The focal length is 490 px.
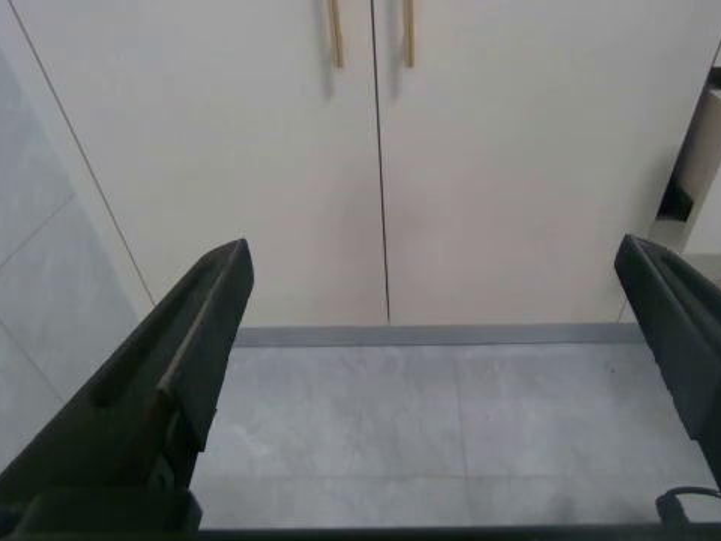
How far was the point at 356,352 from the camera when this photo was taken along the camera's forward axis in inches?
40.97

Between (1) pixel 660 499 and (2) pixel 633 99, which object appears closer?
(2) pixel 633 99

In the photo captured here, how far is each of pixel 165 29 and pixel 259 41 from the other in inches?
4.30

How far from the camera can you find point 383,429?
35.81 inches

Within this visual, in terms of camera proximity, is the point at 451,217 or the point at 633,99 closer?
the point at 633,99

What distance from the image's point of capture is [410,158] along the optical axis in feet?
2.231

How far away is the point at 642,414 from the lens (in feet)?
2.786

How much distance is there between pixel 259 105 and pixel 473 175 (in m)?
0.305

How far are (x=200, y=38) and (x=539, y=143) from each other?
44.8 cm

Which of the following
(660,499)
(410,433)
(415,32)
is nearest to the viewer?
(415,32)

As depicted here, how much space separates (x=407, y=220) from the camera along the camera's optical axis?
75.0cm

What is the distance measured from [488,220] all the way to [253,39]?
40.5 centimetres

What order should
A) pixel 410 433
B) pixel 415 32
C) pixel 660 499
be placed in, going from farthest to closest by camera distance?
pixel 410 433 > pixel 660 499 > pixel 415 32

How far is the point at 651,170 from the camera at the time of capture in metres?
0.659

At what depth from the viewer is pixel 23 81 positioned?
25.95 inches

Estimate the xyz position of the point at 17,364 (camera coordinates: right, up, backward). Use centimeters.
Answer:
(-45.4, -12.5, -68.2)

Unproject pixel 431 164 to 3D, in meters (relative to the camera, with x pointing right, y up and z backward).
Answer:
(0.102, 0.149, -0.682)

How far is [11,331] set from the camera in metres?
0.671

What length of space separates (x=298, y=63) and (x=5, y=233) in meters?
0.427

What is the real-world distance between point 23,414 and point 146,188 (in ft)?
1.159

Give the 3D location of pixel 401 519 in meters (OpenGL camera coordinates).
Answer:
(0.068, -0.402, -0.779)

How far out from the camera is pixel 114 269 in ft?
2.890

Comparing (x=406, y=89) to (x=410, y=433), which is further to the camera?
(x=410, y=433)
